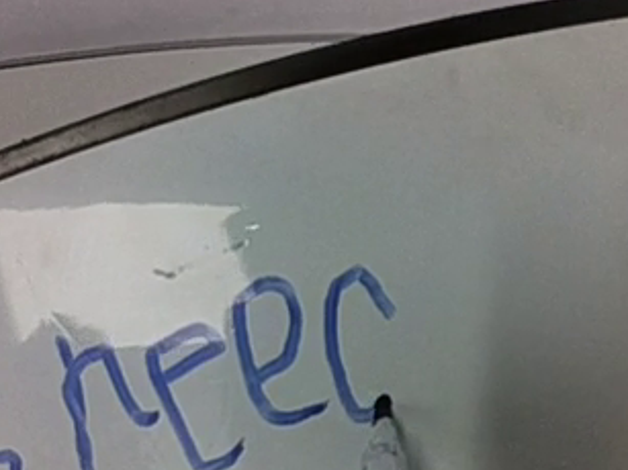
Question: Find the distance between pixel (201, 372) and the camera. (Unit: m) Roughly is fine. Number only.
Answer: 0.13

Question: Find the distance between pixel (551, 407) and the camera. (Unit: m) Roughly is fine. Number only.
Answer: 0.13

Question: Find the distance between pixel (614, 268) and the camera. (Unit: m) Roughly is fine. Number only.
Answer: 0.12

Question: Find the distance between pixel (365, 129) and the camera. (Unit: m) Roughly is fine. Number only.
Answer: 0.12

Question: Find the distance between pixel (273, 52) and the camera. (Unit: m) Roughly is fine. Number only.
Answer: 0.57

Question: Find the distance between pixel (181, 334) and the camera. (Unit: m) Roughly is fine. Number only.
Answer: 0.13

